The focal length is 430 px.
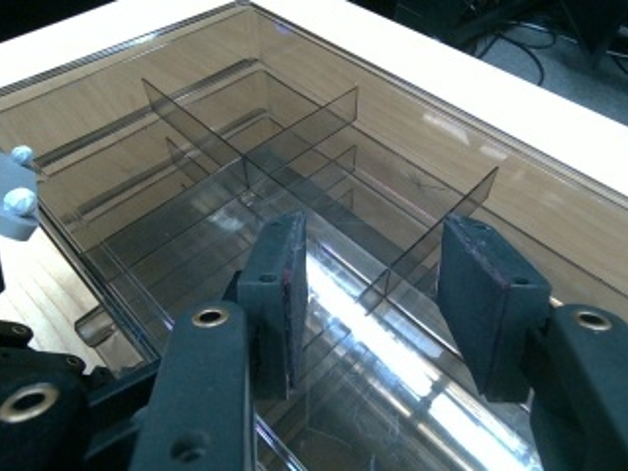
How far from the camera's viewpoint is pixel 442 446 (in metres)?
0.178

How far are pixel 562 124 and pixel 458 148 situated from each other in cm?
19.4

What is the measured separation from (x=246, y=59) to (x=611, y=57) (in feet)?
6.428

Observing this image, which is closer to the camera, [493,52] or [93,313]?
[93,313]

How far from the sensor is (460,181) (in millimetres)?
180

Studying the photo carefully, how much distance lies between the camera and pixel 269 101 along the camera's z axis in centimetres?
24.9

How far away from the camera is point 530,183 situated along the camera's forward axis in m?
0.151

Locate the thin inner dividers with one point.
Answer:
[316,126]

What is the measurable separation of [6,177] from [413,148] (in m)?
0.146

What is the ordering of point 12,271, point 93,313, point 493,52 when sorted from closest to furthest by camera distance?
1. point 93,313
2. point 12,271
3. point 493,52

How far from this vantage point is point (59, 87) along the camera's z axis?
18.0 centimetres

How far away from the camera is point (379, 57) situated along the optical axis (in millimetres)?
360

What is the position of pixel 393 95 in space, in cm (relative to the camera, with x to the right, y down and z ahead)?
(3.3, -5.9, 17.6)

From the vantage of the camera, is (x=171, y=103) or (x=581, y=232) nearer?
(x=581, y=232)

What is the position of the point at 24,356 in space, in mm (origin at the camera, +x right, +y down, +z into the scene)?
(-87, 36, 133)

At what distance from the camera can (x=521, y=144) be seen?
0.149 metres

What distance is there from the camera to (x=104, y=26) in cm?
40.3

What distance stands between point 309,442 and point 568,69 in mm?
1869
